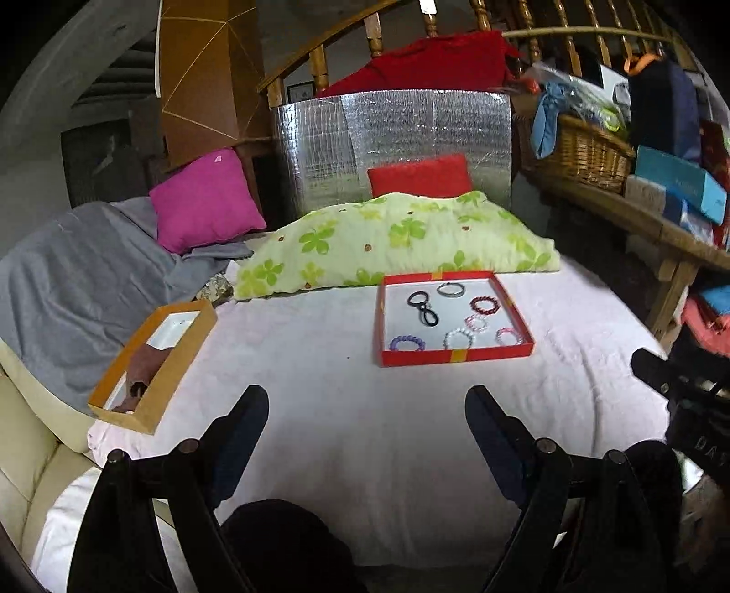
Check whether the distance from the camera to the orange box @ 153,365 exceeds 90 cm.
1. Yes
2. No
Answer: 2
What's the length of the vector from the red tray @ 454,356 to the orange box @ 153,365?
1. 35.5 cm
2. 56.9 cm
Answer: 2
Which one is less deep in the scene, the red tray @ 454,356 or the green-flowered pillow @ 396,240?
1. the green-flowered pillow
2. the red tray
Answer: 2
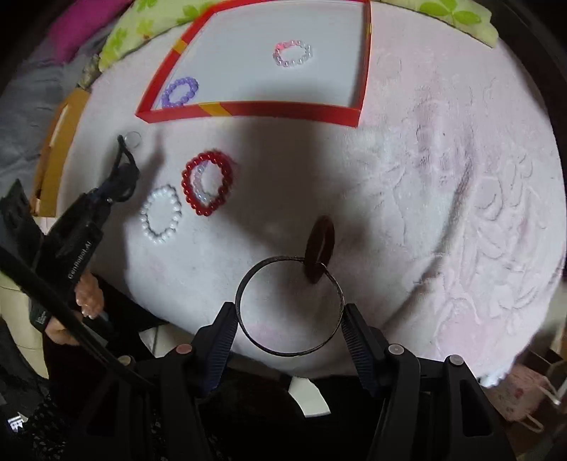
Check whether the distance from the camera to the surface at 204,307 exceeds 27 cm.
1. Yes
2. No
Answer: 2
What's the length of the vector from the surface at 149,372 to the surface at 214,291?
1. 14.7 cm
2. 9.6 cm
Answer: 1
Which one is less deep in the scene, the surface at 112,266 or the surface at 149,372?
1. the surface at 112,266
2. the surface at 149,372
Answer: 2
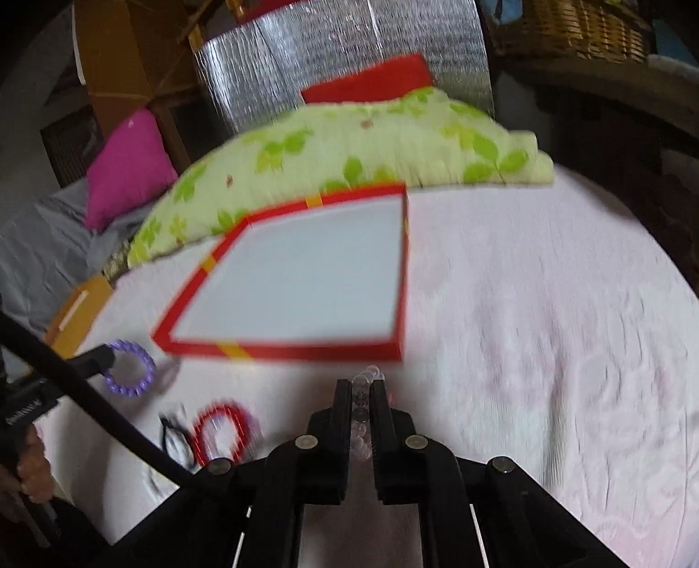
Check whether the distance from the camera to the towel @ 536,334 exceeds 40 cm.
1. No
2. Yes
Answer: 1
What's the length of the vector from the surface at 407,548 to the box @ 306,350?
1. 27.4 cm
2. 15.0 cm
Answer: 2
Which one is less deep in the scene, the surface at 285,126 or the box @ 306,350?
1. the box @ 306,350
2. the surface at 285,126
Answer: 1
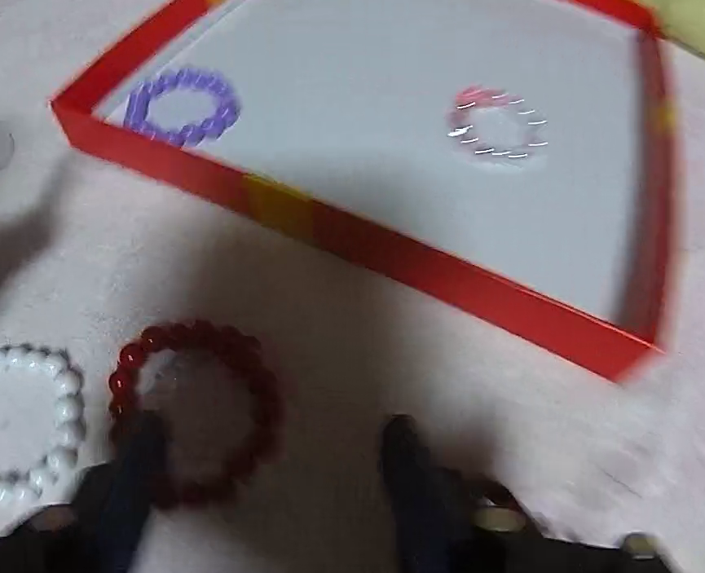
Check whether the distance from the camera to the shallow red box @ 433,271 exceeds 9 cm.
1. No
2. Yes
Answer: 2
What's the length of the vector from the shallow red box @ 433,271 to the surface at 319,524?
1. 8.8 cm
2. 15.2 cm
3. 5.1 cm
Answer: 1
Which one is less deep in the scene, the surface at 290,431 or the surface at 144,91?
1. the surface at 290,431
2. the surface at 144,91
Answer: 1
